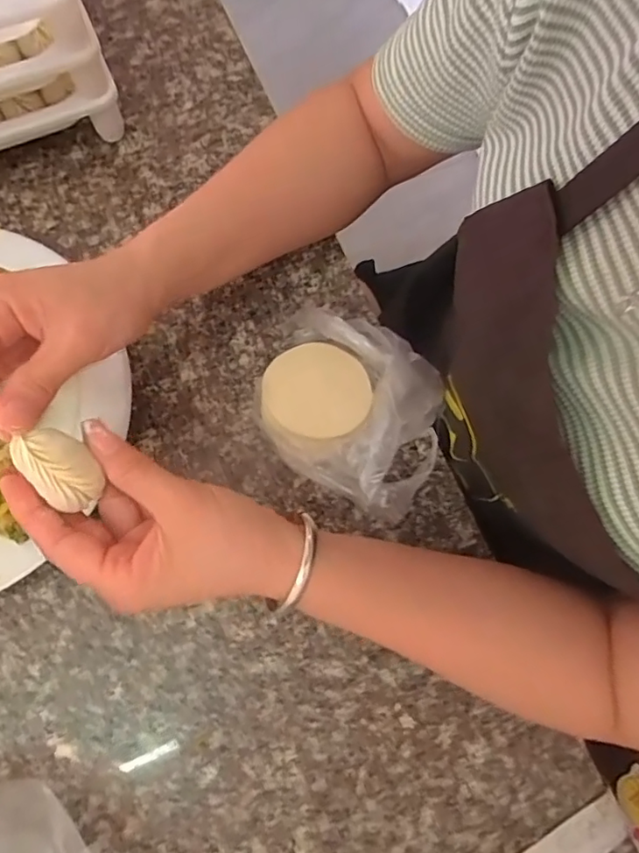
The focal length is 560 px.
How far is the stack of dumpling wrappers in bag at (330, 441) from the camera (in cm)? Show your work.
Edge pixels: (266, 367), (435, 466)
True size ≈ 12.5 cm
Apparent size = √((435 − 266)² + (466 − 367)²) = 196 px
Distance = focal length × true size ÷ apparent size = 560 × 12.5 ÷ 196 = 35.7 cm
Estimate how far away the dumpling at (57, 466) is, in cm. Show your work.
Edge pixels: (18, 435), (88, 515)
True size ≈ 4.9 cm
Apparent size = √((88 − 18)² + (515 − 435)²) = 106 px
Distance = focal length × true size ÷ apparent size = 560 × 4.9 ÷ 106 = 25.9 cm
